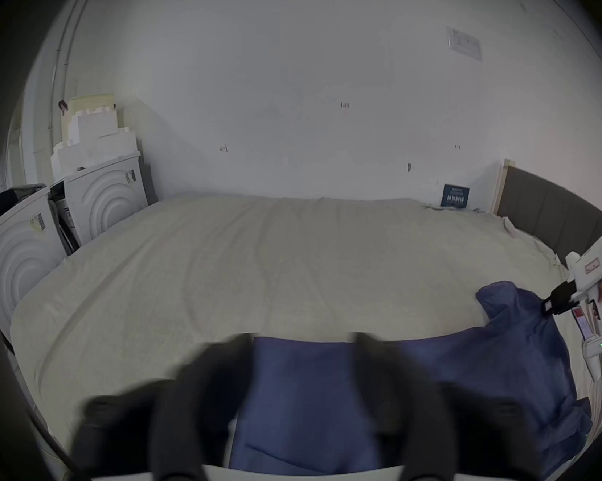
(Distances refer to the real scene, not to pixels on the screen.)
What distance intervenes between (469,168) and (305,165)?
900mm

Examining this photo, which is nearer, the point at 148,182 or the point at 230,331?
the point at 230,331

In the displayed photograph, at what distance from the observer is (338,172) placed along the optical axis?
3.220ft

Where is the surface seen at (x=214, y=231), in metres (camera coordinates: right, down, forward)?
(-0.288, -0.031, 0.649)

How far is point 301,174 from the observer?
1017 mm

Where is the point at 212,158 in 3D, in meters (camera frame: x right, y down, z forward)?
(-0.507, -0.470, 1.048)

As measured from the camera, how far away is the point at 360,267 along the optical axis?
18.42 inches

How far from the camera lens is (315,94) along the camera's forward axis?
819 mm

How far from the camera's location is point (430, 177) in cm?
89.6

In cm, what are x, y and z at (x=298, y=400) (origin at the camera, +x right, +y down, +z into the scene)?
(-0.4, 20.8, 21.4)

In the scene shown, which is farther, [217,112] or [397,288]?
[217,112]

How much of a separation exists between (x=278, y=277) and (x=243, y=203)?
1.893 feet

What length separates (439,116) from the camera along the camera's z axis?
0.742 metres

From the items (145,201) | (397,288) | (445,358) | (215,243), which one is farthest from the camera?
(145,201)

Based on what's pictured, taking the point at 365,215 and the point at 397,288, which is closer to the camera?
the point at 397,288

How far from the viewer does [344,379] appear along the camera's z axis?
0.236 metres

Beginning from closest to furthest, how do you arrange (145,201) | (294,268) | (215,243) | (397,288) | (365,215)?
(397,288), (294,268), (215,243), (365,215), (145,201)

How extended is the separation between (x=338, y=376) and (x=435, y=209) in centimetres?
89.0

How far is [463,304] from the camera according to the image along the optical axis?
13.10 inches

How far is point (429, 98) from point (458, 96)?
0.179 m

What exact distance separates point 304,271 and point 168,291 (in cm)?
31.4

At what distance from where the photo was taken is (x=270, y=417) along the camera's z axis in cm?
19.2

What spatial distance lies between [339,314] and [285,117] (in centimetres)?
92.8
